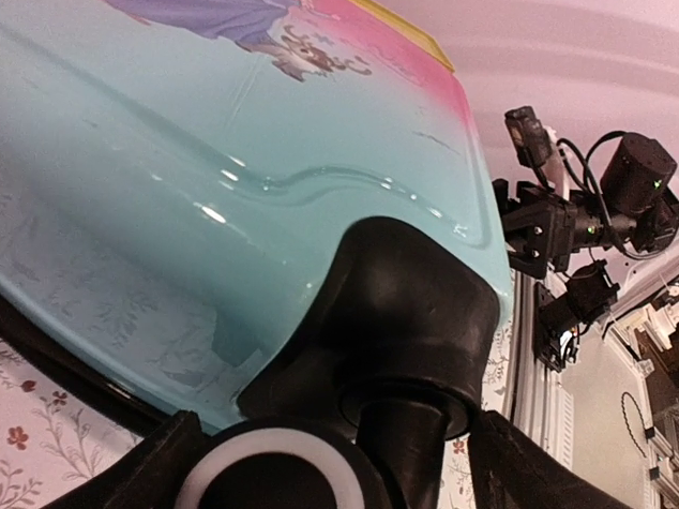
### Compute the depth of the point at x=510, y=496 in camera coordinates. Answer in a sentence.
I'd estimate 2.7in.

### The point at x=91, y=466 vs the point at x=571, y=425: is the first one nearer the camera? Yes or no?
yes

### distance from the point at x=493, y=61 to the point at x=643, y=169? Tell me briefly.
approx 17.9in

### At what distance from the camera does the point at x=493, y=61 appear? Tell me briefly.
22.9in.

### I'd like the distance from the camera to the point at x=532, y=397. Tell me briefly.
Depth: 17.7in.

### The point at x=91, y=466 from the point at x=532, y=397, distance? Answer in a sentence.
I'd say 20.7in.

